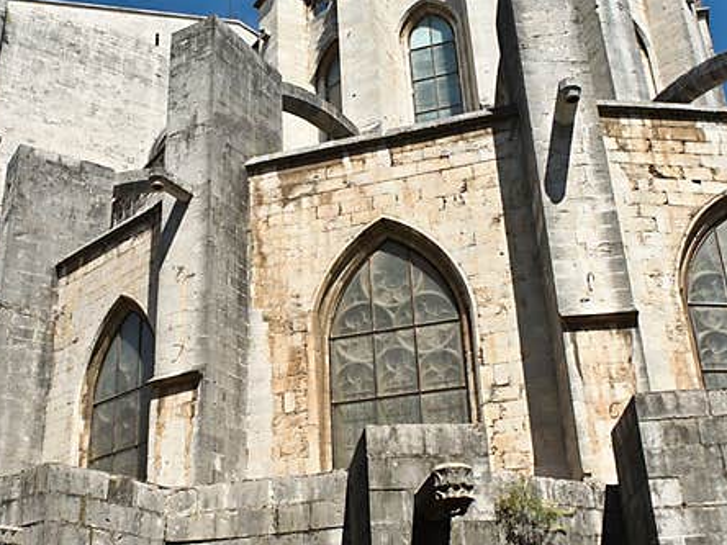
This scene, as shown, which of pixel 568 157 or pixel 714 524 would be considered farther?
pixel 568 157

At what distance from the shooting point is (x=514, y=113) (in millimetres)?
10859

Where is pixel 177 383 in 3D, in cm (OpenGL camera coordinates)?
(-207, -124, -962)

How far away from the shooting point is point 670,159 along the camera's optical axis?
10618 mm

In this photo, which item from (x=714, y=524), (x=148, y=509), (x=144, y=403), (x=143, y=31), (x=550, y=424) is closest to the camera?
(x=714, y=524)

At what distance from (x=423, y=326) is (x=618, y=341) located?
242 centimetres

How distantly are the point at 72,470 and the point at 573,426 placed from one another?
4651mm

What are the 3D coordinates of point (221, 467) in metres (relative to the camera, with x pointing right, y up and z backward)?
(-1.53, -2.10, -9.32)

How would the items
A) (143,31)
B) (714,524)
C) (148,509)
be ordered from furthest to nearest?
1. (143,31)
2. (148,509)
3. (714,524)

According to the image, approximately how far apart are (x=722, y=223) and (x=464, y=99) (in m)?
11.1

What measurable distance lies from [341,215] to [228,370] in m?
2.50

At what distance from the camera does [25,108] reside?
74.6 ft

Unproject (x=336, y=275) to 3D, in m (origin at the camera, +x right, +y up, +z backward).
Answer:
(-0.35, -0.04, -10.89)

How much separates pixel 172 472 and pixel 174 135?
437 centimetres

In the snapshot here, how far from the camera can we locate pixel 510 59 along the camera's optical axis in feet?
36.9

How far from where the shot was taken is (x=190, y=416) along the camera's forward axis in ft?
31.0

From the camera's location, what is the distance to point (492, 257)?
10385 millimetres

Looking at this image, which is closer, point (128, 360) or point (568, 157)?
point (568, 157)

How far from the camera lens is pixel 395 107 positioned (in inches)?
830

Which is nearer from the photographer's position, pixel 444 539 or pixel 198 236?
pixel 444 539

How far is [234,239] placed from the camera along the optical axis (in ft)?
35.5

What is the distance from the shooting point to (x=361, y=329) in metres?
10.7

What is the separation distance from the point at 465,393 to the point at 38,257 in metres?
7.34
